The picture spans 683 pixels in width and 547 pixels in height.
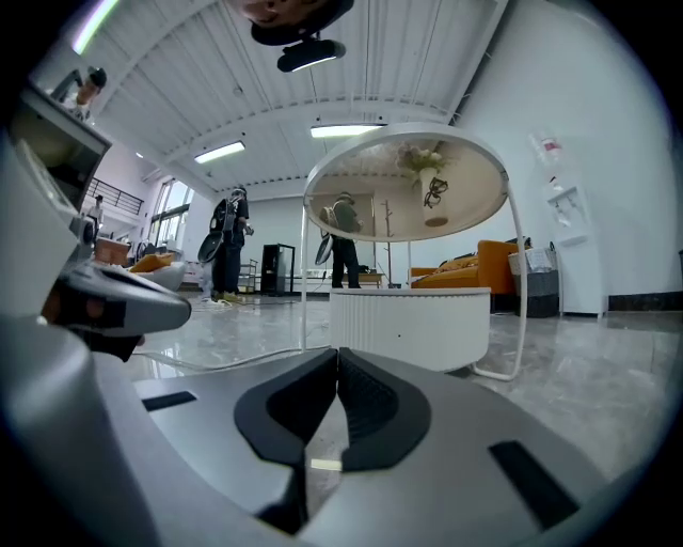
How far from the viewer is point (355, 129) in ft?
6.295

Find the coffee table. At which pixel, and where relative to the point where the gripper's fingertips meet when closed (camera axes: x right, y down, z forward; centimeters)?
(411, 326), offset (12.0, 3.8, 13.5)

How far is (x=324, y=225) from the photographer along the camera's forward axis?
555 mm

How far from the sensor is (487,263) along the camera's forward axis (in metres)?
0.924

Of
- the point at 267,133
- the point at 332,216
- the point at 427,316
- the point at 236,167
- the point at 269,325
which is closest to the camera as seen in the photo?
the point at 427,316

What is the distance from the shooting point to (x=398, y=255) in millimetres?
3423

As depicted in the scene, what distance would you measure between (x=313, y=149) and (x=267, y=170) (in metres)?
1.294

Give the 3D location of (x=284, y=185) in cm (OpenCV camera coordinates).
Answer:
(-146.5, -217.1, 369.1)

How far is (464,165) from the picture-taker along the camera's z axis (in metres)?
0.234

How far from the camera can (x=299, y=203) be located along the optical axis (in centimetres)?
378.5

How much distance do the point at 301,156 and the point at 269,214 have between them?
1.659 m

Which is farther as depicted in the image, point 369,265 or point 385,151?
point 369,265

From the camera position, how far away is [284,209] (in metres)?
3.793

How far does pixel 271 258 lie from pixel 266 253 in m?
0.147

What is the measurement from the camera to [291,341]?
56.6cm

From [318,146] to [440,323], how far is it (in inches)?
138.61

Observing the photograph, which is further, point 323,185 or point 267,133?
point 267,133

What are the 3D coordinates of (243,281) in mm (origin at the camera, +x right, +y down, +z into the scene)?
(-2280, 260, 3393)
